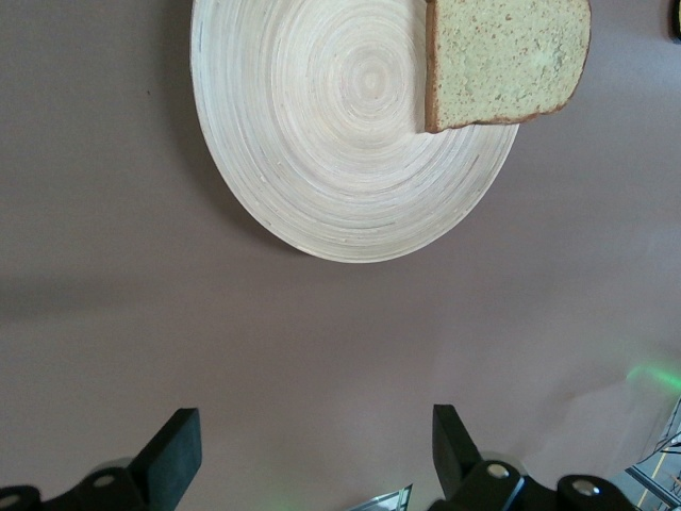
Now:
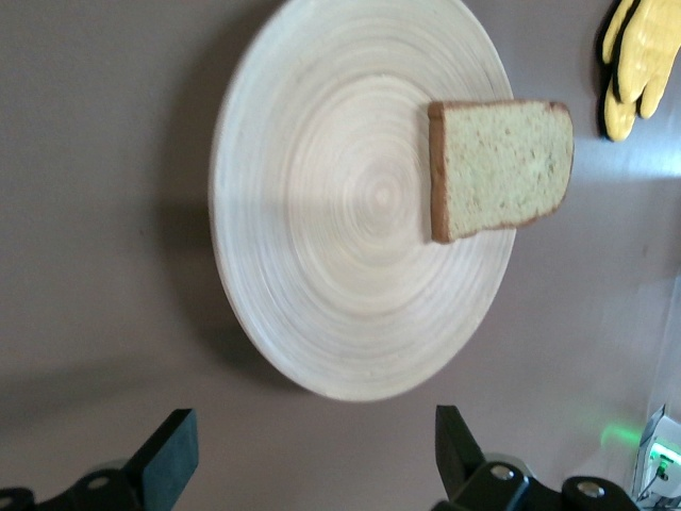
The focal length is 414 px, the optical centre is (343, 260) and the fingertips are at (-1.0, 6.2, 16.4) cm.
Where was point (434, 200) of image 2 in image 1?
[427, 89]
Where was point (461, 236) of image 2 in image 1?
[450, 127]
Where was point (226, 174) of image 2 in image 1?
[203, 39]
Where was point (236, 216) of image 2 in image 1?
[215, 80]
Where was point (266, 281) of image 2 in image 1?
[246, 143]
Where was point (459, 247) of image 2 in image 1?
[454, 140]
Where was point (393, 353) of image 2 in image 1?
[373, 228]
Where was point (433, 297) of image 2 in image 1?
[421, 185]
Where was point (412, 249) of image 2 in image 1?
[401, 136]
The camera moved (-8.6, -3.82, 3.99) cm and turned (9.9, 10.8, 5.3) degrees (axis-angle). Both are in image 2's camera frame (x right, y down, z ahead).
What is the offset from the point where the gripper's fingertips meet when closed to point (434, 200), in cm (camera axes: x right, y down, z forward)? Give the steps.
Match in image 1: (427, 89)
Lens distortion: small
With the camera's turn undone = (427, 89) rotated by (-9.9, -10.8, -5.3) degrees = (334, 167)
Shift in x = 334 - 434 = -100 px
Pixels from centre = 334 - 343 = -9 px
Depth = (focal length * move right - pixels from centre * move ahead) / shift = (414 * (-8.6) - (-9) * 3.99) / (-100) = (-3560.4 - (-35.91)) / (-100) = -3524.49 / (-100) = 35.2 cm
Right of the camera = (x - centre x) * depth / focal length = (434 - 343) * 35.2 / 414 = 7.7 cm
Down from the camera = (y - centre y) * depth / focal length = (200 - 260) * 35.2 / 414 = -5.1 cm
From the fingertips = (right, down, depth) - fingertips = (7.7, -5.1, 35.2) - (-1.0, 6.2, 16.4) = (8.7, -11.3, 18.8) cm
Between the fingers? no
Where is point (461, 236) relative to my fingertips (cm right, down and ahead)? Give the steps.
Match in image 1: (450, 127)
Lens distortion: small
With the camera's turn undone = (450, 127) rotated by (-9.9, -10.8, -5.3) degrees = (358, 200)
Shift in x = 358 - 461 = -103 px
Pixels from centre = 358 - 343 = 15 px
Depth = (focal length * move right - pixels from centre * move ahead) / shift = (414 * (-8.6) - 15 * 3.99) / (-103) = (-3560.4 - 59.85) / (-103) = -3620.25 / (-103) = 35.1 cm
Right of the camera = (x - centre x) * depth / focal length = (461 - 343) * 35.1 / 414 = 10.0 cm
Down from the camera = (y - centre y) * depth / focal length = (236 - 260) * 35.1 / 414 = -2.0 cm
From the fingertips = (right, down, depth) - fingertips = (10.0, -2.0, 35.1) - (-1.0, 6.2, 16.4) = (11.0, -8.2, 18.7) cm
Between the fingers? no
